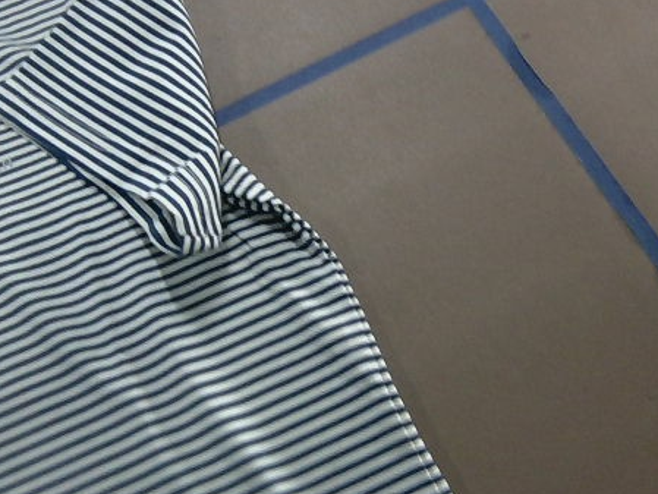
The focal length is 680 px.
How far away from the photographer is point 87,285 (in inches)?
12.99

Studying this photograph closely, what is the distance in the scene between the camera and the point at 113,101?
1.159ft

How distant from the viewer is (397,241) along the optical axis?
327mm

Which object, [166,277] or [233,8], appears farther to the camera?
[233,8]

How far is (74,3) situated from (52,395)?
210 millimetres

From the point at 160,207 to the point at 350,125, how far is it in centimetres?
10.4

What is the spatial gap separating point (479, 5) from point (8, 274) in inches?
11.06

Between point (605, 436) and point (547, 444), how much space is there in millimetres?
26

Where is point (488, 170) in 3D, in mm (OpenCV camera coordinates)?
(80, -38, 335)

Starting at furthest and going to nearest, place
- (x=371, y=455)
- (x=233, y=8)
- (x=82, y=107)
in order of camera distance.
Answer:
1. (x=233, y=8)
2. (x=82, y=107)
3. (x=371, y=455)

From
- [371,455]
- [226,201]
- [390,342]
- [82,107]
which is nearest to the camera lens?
[371,455]

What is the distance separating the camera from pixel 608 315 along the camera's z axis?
0.998 ft

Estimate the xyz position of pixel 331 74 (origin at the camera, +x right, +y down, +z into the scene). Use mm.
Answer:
(2, -93, 364)

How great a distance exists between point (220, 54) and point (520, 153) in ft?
0.558

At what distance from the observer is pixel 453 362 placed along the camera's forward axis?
30.4 cm

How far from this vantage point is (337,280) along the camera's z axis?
31.8cm

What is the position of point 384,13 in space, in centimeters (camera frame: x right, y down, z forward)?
(3.1, -12.9, 37.3)

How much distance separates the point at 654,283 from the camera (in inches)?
12.08

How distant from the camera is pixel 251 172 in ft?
1.143

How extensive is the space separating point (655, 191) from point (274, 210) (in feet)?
0.609

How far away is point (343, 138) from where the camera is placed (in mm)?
350

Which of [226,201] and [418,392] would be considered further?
[226,201]

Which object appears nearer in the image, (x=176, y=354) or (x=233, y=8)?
(x=176, y=354)
